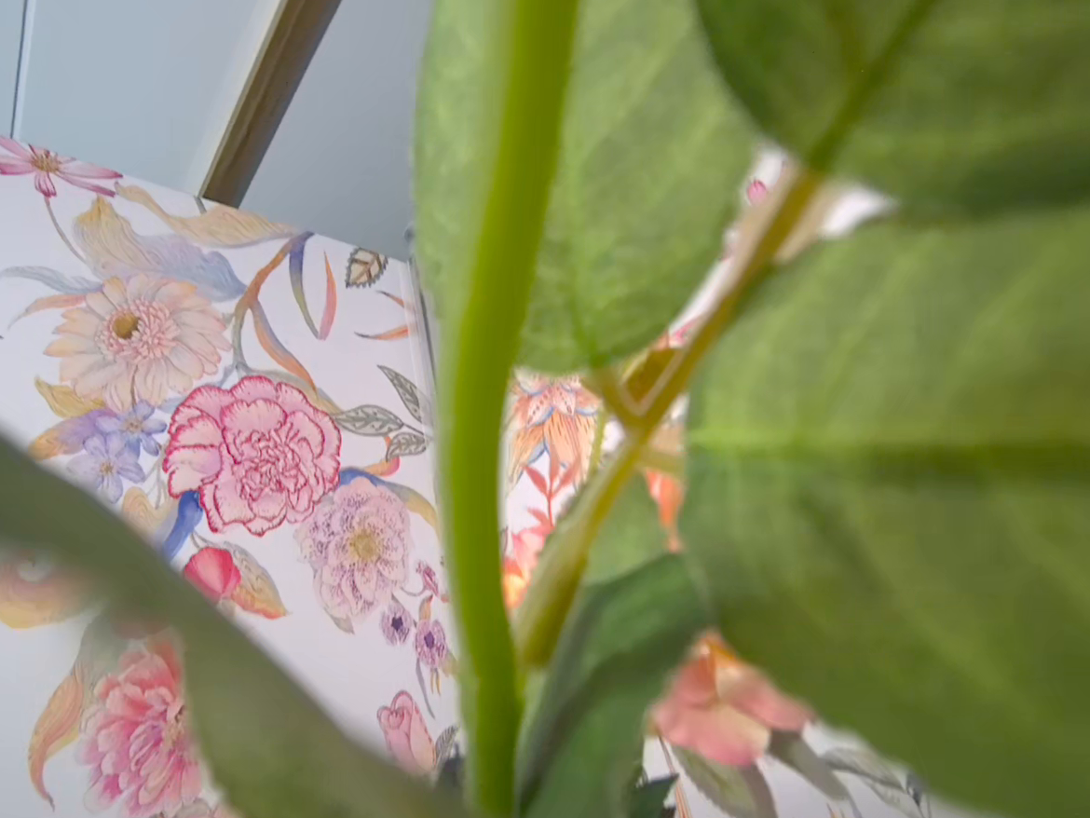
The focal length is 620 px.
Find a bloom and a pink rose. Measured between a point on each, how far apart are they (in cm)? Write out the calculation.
Bloom: at (252, 441), depth ~ 57.2 cm
Pink rose: at (401, 720), depth ~ 56.2 cm
Offset across the image ~ 27.2 cm
Depth offset = 57.2 - 56.2 = 1.0 cm
Distance = sqrt(offset across the image**2 + depth offset**2) = sqrt(27.2**2 + 1.0**2) = 27.2 cm
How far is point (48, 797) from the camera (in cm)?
40.6
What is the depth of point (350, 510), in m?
0.61
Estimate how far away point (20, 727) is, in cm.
41.0
